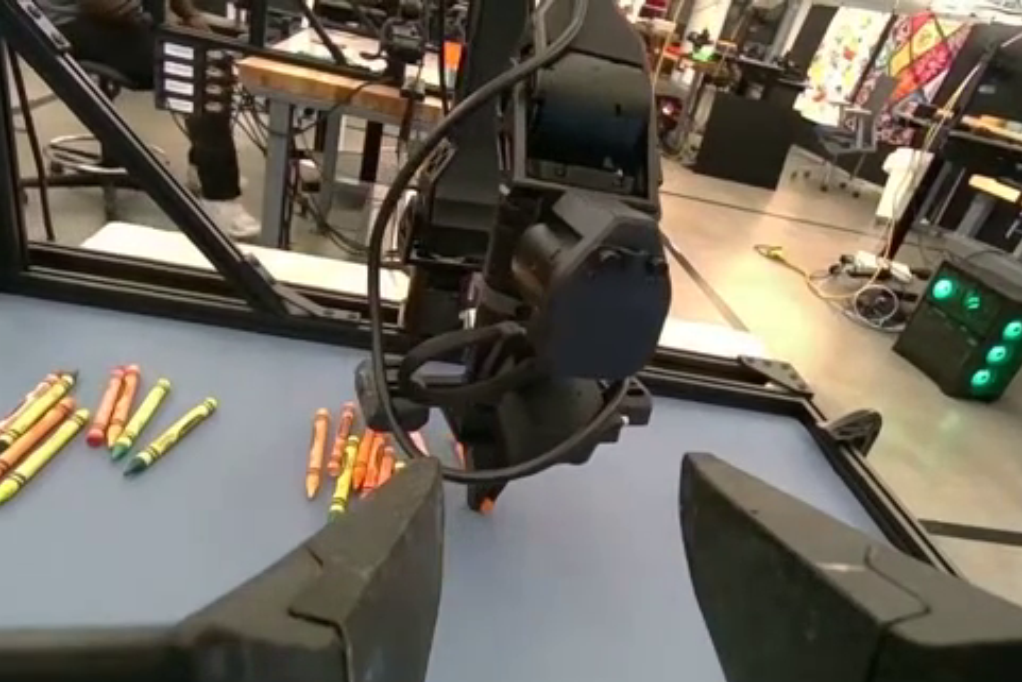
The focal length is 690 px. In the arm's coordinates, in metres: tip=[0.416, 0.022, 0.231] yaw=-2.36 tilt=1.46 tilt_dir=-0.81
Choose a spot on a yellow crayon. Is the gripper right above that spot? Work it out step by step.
Yellow crayon: pixel (28, 417)
Where the gripper would land: below the image
Error right in the image ≈ -0.261 m
Error up in the image ≈ 0.282 m
Image right, in the arm's axes = (cos(yaw), sin(yaw)) = (cos(-2.36), sin(-2.36)) = (-0.710, -0.704)
Image up, in the arm's axes = (-sin(yaw), cos(yaw)) = (0.704, -0.710)
Move = error right × image right + error up × image up = -0.261 × (-0.710, -0.704) + 0.282 × (0.704, -0.710) = (0.384, -0.016) m
New position = tip + move = (0.416, 0.022) + (0.384, -0.016) = (0.800, 0.006) m
Distance to move = √(0.384² + (-0.016)²) = 0.384 m
Lined up (within 0.02 m)? 0.384 ≥ 0.02, so no
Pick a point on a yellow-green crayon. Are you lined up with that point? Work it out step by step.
Yellow-green crayon: pixel (75, 423)
Where the gripper would land: below the image
Error right in the image ≈ -0.234 m
Error up in the image ≈ 0.285 m
Image right, in the arm's axes = (cos(yaw), sin(yaw)) = (cos(-2.36), sin(-2.36)) = (-0.710, -0.704)
Image up, in the arm's axes = (-sin(yaw), cos(yaw)) = (0.704, -0.710)
Move = error right × image right + error up × image up = -0.234 × (-0.710, -0.704) + 0.285 × (0.704, -0.710) = (0.367, -0.038) m
New position = tip + move = (0.416, 0.022) + (0.367, -0.038) = (0.783, -0.016) m
Distance to move = √(0.367² + (-0.038)²) = 0.369 m
Lined up (within 0.02 m)? 0.369 ≥ 0.02, so no
